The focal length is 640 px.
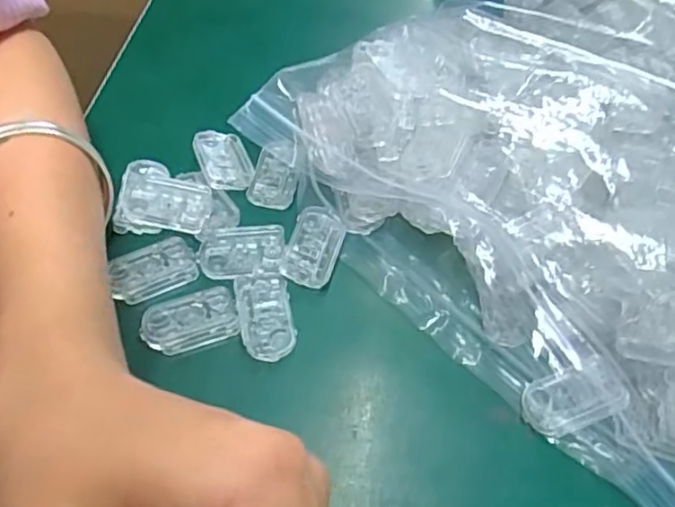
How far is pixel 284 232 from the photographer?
27.6 cm

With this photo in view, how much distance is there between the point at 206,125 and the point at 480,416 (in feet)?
0.591

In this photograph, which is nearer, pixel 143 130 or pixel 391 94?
pixel 391 94

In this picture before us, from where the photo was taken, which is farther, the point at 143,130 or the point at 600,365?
the point at 143,130

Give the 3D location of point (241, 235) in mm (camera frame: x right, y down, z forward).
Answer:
(-42, -8, 277)

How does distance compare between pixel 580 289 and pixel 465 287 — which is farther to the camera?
pixel 465 287

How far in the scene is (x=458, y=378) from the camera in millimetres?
252

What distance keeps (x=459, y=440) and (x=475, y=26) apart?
17.8cm

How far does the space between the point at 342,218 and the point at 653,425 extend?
14.5 centimetres

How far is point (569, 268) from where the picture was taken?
0.224 metres

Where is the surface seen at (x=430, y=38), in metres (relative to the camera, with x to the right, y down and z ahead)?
(0.042, -0.097, 0.289)

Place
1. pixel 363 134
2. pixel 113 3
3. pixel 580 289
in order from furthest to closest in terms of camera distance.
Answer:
pixel 113 3 → pixel 363 134 → pixel 580 289

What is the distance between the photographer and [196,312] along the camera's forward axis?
0.850 ft

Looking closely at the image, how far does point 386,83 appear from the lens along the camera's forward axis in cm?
27.3

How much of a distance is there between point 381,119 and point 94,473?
0.580 feet

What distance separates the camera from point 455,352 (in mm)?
256

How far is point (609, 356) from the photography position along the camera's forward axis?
23.2 centimetres

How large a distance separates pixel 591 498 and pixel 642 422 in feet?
0.109

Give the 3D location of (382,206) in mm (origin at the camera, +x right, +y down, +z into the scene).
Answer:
(19, -20, 275)

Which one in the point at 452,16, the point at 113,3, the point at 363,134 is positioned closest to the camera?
the point at 363,134

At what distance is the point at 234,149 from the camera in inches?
11.81

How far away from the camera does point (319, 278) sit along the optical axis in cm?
27.2

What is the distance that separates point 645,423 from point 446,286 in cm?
9.1
